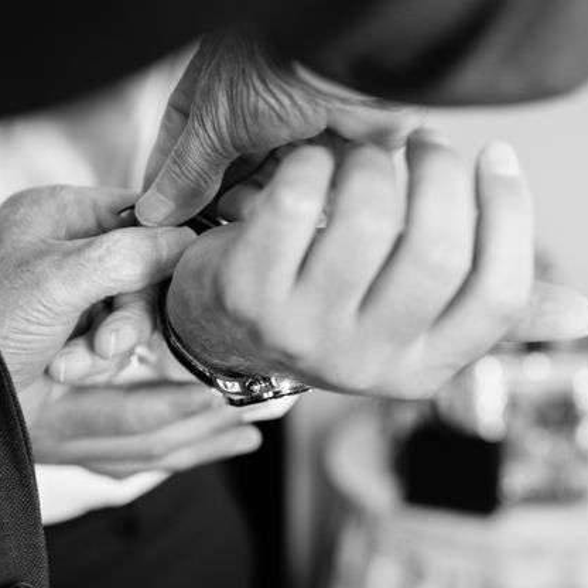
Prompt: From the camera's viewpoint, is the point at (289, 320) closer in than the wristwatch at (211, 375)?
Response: Yes.

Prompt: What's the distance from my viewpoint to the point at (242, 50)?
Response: 45.9 centimeters from the camera.

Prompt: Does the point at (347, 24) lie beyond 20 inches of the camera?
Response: No.

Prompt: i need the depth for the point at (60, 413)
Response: Its depth is about 64.0 centimeters.

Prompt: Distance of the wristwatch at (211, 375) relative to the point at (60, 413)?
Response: Straight line: 12.9 centimeters.

